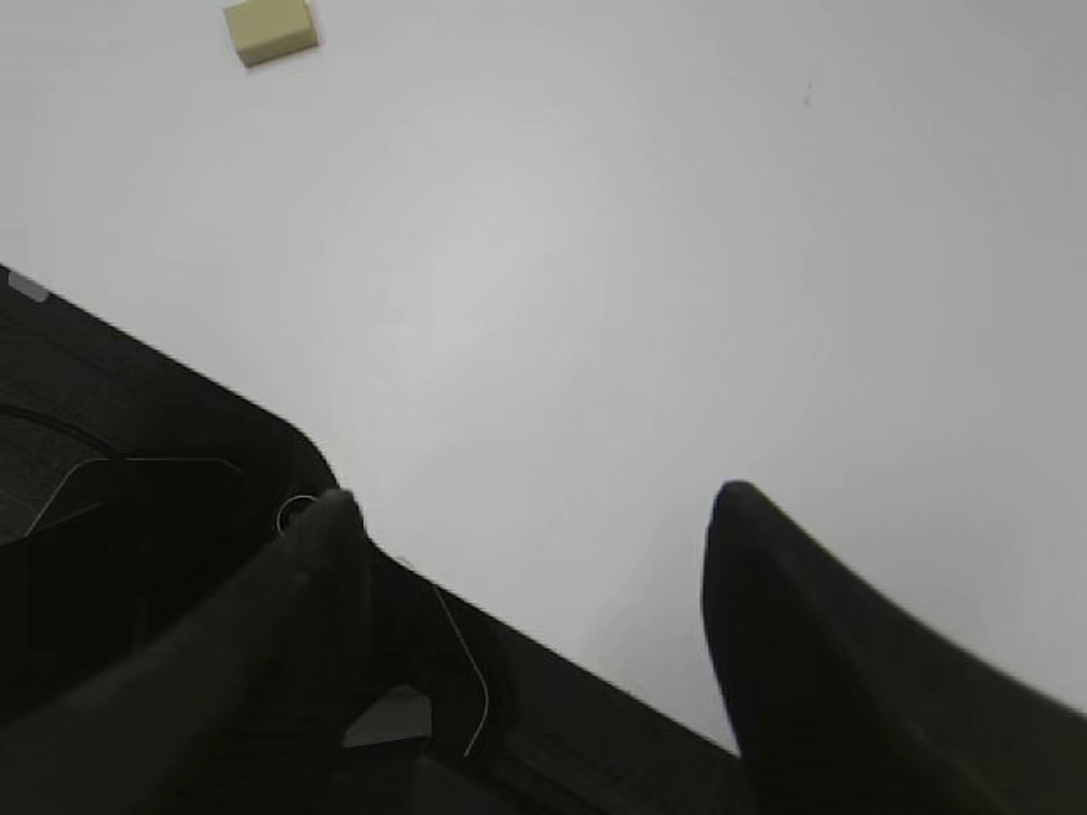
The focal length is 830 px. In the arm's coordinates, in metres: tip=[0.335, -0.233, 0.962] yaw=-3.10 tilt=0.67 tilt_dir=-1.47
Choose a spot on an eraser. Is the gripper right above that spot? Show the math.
Eraser: at (269, 29)
Spot straight below the gripper: (556, 566)
Offset right in the image: about -0.109 m
Offset up in the image: about 0.208 m
Image right, in the arm's axes = (cos(yaw), sin(yaw)) = (cos(-3.10), sin(-3.10)) = (-0.999, -0.042)
Image up, in the arm's axes = (-sin(yaw), cos(yaw)) = (0.042, -0.999)
Move = offset right * image right + offset up * image up = -0.109 * (-0.999, -0.042) + 0.208 * (0.042, -0.999) = (0.118, -0.203) m
Target = tip + move = (0.335, -0.233) + (0.118, -0.203) = (0.453, -0.436) m
Distance to move = sqrt(0.118^2 + (-0.203)^2) = 0.235 m
Lined up (within 0.02 m)? 0.235 >= 0.02, so no
